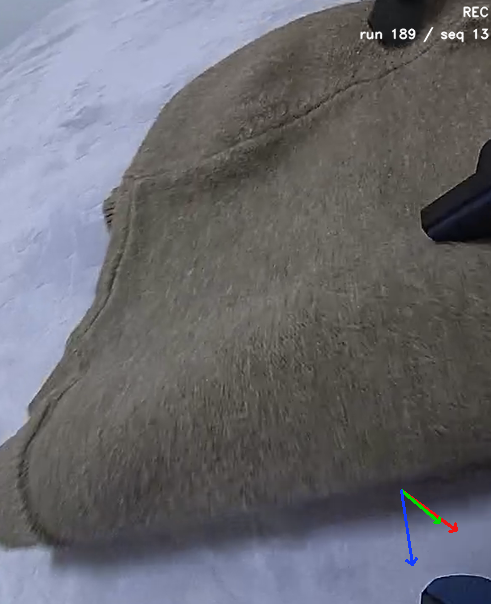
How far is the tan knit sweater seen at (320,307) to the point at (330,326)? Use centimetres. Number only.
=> 0.6
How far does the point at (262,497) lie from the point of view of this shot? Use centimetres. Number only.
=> 12.3
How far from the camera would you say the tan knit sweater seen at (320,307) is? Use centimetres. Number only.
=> 12.3
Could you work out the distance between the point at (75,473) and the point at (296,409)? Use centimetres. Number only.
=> 6.7
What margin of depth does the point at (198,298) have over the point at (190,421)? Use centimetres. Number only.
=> 4.5
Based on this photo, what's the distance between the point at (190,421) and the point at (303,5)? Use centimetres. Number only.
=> 38.5
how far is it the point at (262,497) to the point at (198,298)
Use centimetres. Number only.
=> 7.2
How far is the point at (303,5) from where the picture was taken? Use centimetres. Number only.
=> 38.5
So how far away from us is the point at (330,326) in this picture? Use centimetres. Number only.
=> 12.0
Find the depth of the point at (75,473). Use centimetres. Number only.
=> 13.6
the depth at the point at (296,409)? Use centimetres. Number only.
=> 11.8
